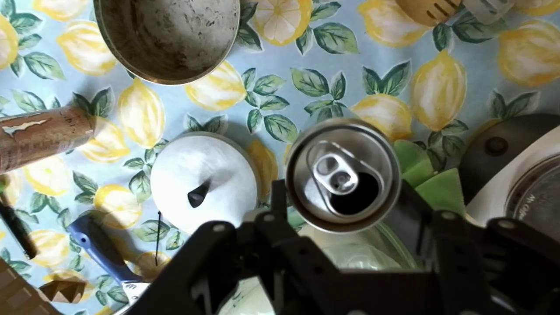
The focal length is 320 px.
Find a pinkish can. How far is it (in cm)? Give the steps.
Position in the image: (43, 138)
Opposite edges: (39, 111), (49, 155)
Apparent size = √((49 − 39)² + (155 − 111)²) = 45 px
Actual size ≈ 5.4 cm
Distance = focal length × actual size / apparent size = 320 × 5.4 / 45 = 38.4 cm
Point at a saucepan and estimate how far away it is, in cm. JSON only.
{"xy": [170, 34], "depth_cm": 40.6}
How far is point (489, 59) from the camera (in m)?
0.377
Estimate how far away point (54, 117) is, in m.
0.395
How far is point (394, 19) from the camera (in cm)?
37.5
